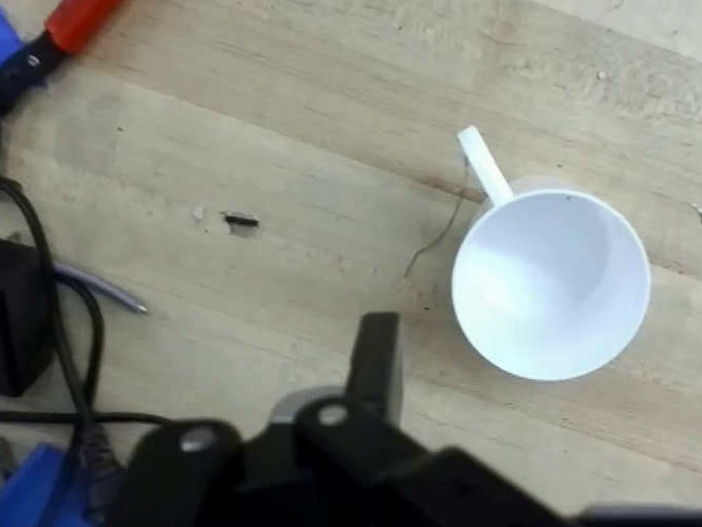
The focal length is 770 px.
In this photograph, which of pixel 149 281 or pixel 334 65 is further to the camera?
pixel 149 281

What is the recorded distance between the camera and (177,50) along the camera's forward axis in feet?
1.178

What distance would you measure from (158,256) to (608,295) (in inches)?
8.41

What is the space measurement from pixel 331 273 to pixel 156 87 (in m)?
0.116

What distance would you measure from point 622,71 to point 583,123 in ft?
0.093

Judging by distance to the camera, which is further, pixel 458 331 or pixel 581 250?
pixel 458 331

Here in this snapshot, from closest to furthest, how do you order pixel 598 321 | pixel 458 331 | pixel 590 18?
pixel 598 321 → pixel 590 18 → pixel 458 331

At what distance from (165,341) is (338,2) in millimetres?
185

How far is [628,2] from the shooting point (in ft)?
1.051

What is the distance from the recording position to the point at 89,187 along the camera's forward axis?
0.383 metres

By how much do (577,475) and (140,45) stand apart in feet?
0.957

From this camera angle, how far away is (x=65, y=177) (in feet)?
1.259

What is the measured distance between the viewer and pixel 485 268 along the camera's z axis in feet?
1.141

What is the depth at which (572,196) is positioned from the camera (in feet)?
0.887

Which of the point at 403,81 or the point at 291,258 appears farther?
the point at 291,258

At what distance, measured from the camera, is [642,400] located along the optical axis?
1.180ft

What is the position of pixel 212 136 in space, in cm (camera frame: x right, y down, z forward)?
(-6.2, -5.9, 36.6)

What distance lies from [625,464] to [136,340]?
25.2 cm

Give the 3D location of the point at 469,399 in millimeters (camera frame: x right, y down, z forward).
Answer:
(59, 67, 375)

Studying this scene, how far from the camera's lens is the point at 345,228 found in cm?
36.5

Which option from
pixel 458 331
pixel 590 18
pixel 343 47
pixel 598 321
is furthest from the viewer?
pixel 458 331

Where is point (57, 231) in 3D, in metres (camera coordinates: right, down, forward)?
(-0.138, -0.015, 0.391)

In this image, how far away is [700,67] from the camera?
0.321m
